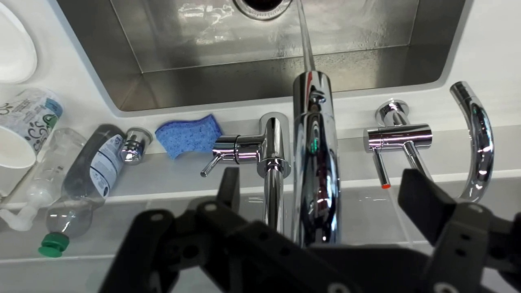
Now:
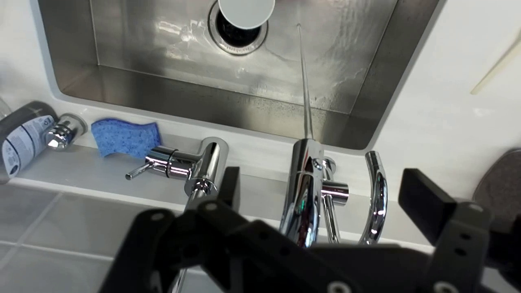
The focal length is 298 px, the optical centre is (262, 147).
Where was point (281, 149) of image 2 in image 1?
[341, 106]
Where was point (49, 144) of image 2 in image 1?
[126, 159]
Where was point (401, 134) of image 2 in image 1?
[483, 50]
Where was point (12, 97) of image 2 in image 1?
[82, 126]
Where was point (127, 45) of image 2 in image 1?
[161, 45]
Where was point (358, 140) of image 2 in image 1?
[428, 71]
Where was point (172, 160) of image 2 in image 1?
[238, 147]
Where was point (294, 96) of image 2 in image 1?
[340, 44]
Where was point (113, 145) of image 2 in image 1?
[179, 146]
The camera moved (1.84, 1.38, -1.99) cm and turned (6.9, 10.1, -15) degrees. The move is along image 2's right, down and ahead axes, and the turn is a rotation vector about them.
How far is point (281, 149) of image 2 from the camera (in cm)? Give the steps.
In image 1: (341, 106)
Lens distortion: small
With the camera's turn undone = (341, 106) rotated by (-6.9, -10.1, 15) degrees = (290, 157)
Disparity in x = 290 - 281 = 9 px, too small to triangulate
Depth by eye ≈ 55.0 cm
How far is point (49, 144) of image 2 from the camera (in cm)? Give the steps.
In image 1: (126, 159)
Lens distortion: small
With the camera's turn undone = (126, 159) rotated by (-6.9, -10.1, 15) degrees = (53, 151)
Disparity in y = 151 - 144 = 7 px, too small to triangulate
Depth by eye ≈ 49.8 cm
